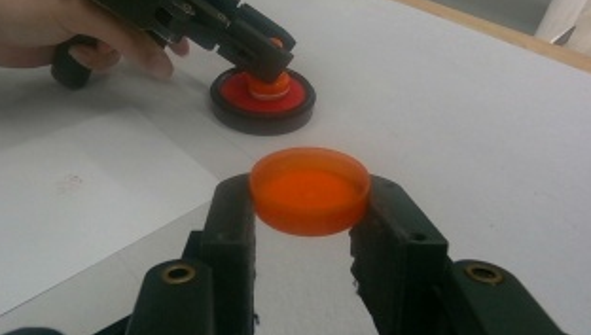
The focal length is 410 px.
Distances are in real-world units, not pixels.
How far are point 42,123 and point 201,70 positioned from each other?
116 mm

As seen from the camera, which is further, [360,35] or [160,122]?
[360,35]

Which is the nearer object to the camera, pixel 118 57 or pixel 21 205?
pixel 21 205

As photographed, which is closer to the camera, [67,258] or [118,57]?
[67,258]

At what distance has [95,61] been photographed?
0.816 feet

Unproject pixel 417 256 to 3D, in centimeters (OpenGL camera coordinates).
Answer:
(2.1, -1.6, -7.2)

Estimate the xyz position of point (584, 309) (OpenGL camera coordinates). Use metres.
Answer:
(0.124, -0.061, -0.182)

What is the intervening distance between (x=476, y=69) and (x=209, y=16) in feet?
0.767

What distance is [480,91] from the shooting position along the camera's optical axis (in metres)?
0.323

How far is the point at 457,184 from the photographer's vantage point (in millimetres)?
238

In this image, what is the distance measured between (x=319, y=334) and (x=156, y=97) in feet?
0.626

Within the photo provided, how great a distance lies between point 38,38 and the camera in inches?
8.81

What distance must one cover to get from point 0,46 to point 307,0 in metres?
0.295

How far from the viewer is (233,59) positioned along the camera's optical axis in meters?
0.236

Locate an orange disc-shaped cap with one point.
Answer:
(309, 190)

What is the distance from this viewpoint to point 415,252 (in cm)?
7.2

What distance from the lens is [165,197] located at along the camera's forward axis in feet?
0.676

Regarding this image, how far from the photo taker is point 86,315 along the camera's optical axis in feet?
0.505
